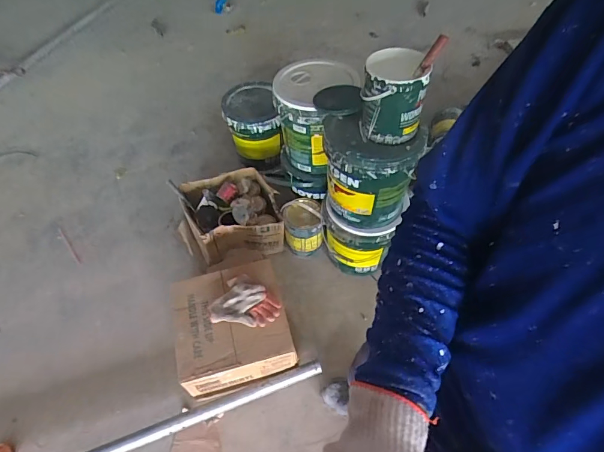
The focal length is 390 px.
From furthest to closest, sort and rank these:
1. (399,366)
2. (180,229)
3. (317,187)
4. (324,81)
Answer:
(180,229)
(317,187)
(324,81)
(399,366)

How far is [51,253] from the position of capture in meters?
1.79

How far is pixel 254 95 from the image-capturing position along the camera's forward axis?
1.85 metres

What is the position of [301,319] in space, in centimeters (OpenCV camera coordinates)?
(-0.1, 37.0, 154.2)

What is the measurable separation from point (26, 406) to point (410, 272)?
1586 millimetres

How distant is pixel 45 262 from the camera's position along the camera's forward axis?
1.77 metres

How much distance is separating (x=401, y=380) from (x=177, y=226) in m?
1.62

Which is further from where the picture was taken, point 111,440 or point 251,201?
point 251,201

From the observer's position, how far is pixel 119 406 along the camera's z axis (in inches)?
54.98

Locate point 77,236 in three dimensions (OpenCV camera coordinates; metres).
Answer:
(-1.060, 0.050, 1.850)

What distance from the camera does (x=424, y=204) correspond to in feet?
1.33

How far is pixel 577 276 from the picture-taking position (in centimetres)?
23.0

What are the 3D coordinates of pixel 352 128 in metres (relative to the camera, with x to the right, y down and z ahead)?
(0.150, -0.292, 1.170)

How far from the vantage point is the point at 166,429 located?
1.26 meters

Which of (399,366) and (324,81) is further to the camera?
(324,81)

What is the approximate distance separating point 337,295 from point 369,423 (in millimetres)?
1337

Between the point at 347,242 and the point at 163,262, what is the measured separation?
0.86 m

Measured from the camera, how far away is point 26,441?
1.31 m

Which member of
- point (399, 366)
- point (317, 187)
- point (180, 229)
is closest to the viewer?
point (399, 366)

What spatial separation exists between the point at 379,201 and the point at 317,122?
338 millimetres

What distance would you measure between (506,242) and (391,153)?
2.756 feet

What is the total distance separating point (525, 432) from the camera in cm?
31.0

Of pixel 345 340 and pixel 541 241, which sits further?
pixel 345 340
